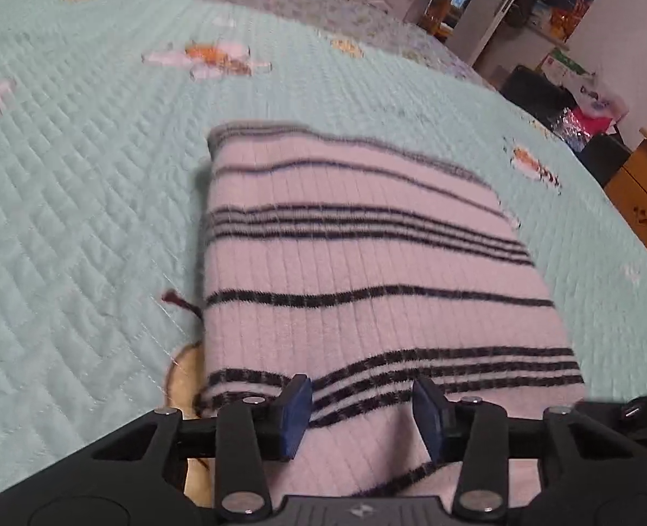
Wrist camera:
Depth estimate for pixel column 205, row 331, please. Report lengths in centimetres. A rough figure will do. -> Roughly 16 centimetres
State how much farther from the camera pixel column 151, row 32 is than pixel column 368, row 167. Report lengths in centimetres. A rough figure will do. -> Roughly 22 centimetres
Pixel column 561, row 105 is how far from the camera in centimetres? A rough figure will do. -> Roughly 161 centimetres
